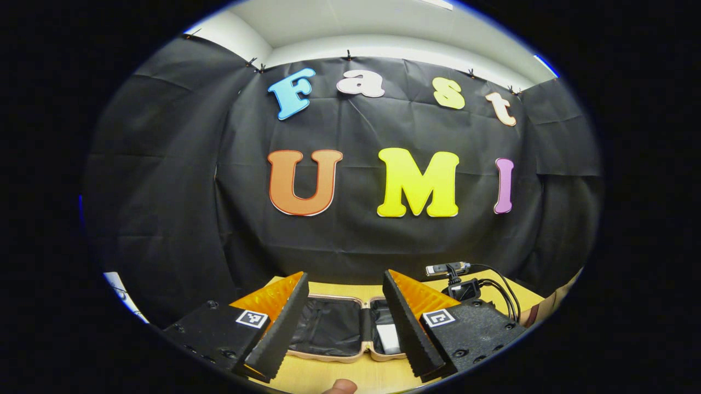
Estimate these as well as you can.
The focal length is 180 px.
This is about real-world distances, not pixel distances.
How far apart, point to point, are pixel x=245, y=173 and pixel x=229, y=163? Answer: 10.9 centimetres
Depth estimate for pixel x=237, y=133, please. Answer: 64.8 centimetres
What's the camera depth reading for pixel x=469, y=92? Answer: 62.4 centimetres
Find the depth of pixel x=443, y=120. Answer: 63.8 centimetres
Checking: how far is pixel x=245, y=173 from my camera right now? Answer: 65.7 centimetres
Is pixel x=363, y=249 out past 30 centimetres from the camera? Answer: yes
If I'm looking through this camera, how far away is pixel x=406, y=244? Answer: 65.0 centimetres
